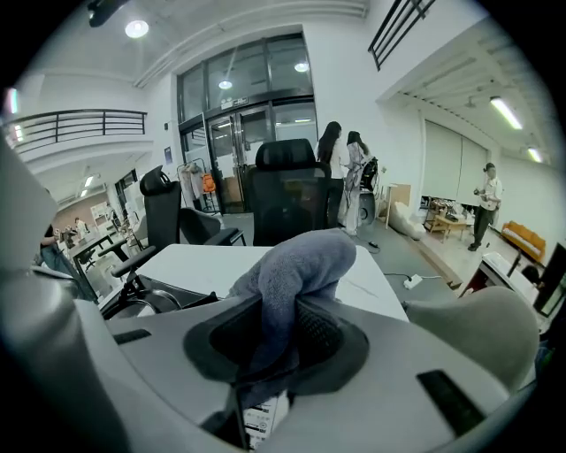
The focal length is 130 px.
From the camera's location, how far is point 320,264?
9.5 centimetres

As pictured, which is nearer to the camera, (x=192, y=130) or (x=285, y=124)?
(x=285, y=124)

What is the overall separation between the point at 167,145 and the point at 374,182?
469.4cm

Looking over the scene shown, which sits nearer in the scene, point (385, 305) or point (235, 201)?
point (385, 305)

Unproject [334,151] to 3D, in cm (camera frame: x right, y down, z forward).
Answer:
(63.8, -90.6, 135.5)

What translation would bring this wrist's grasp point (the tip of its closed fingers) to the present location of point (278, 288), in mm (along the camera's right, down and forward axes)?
(6, -13, -20)

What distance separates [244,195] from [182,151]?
2233mm

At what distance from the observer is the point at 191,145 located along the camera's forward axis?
2.883m

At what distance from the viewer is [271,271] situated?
9.3cm

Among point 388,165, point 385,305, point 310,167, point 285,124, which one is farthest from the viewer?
point 285,124

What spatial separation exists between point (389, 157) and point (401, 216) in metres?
1.177

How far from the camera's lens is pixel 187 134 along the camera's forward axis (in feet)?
9.033

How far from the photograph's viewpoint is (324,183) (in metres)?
0.714

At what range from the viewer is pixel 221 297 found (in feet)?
0.759

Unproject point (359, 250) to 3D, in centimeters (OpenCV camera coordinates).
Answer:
(21.2, 5.6, 32.2)

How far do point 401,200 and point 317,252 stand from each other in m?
3.344

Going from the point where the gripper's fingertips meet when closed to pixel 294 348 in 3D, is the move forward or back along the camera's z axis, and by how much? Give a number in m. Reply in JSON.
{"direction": "back", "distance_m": 0.019}

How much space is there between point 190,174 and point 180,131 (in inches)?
60.68

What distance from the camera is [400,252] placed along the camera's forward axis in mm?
1415

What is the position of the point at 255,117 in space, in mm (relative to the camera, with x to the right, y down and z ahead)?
(-532, -2456, 2380)

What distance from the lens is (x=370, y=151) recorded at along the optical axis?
2.019 m

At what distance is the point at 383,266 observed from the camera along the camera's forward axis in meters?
1.251

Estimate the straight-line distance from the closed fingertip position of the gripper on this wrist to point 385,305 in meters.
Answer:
0.214

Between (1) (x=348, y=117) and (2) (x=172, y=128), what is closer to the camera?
(1) (x=348, y=117)

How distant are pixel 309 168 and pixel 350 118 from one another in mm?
2361

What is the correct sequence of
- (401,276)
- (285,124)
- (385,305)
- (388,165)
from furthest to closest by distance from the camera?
(285,124) > (388,165) > (401,276) > (385,305)

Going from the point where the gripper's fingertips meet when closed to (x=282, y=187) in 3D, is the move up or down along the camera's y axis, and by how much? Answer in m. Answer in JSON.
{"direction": "up", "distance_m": 0.304}
